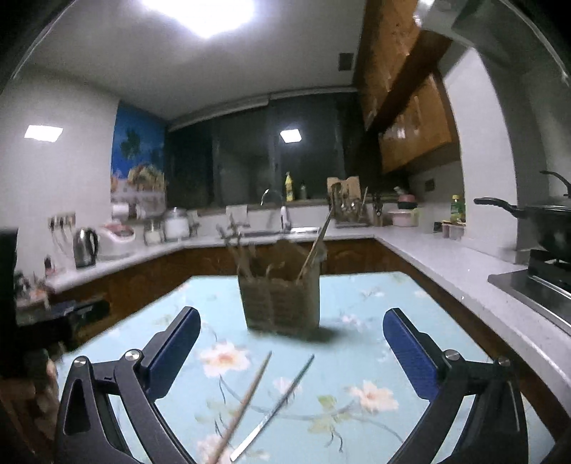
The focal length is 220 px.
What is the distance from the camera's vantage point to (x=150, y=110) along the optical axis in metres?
1.743

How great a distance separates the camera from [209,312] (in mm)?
515

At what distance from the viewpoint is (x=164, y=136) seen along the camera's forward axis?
2151 millimetres

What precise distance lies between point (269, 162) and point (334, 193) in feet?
2.633

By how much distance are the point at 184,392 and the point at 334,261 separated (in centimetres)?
127.6

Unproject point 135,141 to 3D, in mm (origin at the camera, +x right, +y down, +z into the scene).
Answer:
(-1613, -1081, 1690)

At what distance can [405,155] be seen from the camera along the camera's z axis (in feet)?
4.118

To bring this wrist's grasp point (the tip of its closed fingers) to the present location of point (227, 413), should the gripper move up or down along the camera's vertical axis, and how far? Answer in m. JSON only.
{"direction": "down", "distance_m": 0.176}

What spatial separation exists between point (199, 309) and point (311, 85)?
2.284 meters

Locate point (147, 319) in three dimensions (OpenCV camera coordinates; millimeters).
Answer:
(-369, 194, 461)

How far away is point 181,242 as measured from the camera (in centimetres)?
171.9

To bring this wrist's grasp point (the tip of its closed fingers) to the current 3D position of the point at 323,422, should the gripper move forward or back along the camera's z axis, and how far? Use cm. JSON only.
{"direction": "forward", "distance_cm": 6.2}

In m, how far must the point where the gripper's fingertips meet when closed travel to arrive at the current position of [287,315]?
0.274

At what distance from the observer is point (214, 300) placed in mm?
592

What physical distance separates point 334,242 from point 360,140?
3.934 ft

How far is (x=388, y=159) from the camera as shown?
64.28 inches

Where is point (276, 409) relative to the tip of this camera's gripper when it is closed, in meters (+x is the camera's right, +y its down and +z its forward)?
(-0.019, 0.170, 0.090)

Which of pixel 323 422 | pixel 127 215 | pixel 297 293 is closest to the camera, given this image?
pixel 323 422

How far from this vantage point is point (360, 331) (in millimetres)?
388

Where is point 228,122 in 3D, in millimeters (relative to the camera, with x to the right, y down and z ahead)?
(-690, -1369, 2133)

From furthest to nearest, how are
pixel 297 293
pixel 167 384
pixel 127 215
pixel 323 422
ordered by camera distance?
1. pixel 127 215
2. pixel 297 293
3. pixel 323 422
4. pixel 167 384

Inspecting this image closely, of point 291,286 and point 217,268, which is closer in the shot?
point 291,286

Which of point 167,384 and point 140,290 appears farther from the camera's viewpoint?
point 140,290

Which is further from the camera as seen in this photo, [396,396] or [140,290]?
[140,290]

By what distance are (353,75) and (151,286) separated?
2.484m

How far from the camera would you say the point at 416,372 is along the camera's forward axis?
2.63 inches

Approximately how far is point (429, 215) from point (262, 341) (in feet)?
4.032
